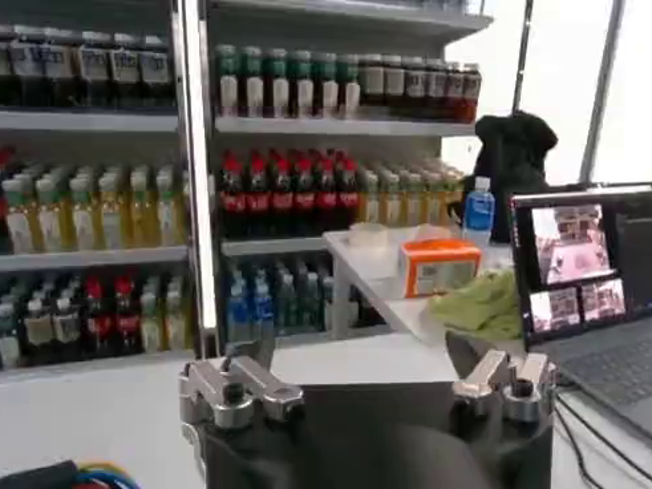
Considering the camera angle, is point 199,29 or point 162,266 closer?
point 199,29

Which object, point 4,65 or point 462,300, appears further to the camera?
point 4,65

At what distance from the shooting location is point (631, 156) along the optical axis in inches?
95.13

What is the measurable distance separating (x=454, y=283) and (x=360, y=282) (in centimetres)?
20.0

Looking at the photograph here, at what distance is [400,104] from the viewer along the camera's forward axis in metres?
1.408

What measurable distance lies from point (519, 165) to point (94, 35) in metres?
1.184

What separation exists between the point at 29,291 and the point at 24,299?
43mm

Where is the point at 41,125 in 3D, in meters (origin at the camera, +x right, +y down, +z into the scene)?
(-0.706, -0.295, 1.138)

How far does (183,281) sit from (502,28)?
167.0 cm

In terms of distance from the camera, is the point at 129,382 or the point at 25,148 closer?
the point at 129,382

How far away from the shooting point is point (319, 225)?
141.7cm

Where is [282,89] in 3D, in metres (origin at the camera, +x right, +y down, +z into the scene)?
(-0.124, -0.447, 1.289)

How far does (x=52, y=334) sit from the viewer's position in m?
1.265

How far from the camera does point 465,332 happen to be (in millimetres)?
693

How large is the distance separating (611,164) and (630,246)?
2056 millimetres

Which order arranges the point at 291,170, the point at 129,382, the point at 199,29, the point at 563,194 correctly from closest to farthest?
the point at 129,382 < the point at 563,194 < the point at 199,29 < the point at 291,170

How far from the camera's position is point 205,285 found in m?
1.236

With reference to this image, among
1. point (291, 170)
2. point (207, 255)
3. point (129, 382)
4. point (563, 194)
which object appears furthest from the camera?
point (291, 170)

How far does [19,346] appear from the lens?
4.115 feet

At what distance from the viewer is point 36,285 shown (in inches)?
54.30

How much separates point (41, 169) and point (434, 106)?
121.0 centimetres

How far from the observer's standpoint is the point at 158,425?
1.593ft

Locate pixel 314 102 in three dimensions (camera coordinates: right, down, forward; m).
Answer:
(-0.034, -0.431, 1.354)
